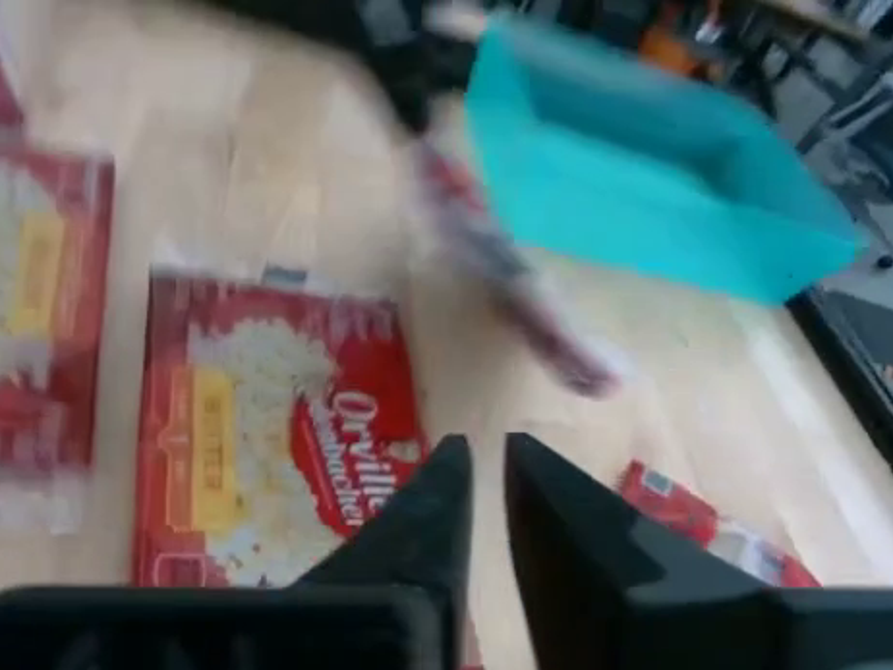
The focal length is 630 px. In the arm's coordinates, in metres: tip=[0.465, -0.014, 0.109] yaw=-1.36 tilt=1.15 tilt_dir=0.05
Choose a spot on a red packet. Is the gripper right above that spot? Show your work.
Red packet: at (281, 437)
Spot straight below the gripper: (337, 647)
Offset right in the picture ≈ -0.028 m
Offset up in the picture ≈ 0.066 m
Picture right, in the arm's axes = (cos(yaw), sin(yaw)) = (cos(-1.36), sin(-1.36)) = (0.209, -0.978)
Picture up, in the arm's axes = (-sin(yaw), cos(yaw)) = (0.978, 0.209)
Move = offset right × picture right + offset up × picture up = -0.028 × (0.209, -0.978) + 0.066 × (0.978, 0.209) = (0.059, 0.041) m
Target = tip + move = (0.465, -0.014) + (0.059, 0.041) = (0.524, 0.027) m
Distance to move = √(0.059² + 0.041²) = 0.072 m
Lined up (within 0.02 m)? 0.072 ≥ 0.02, so no
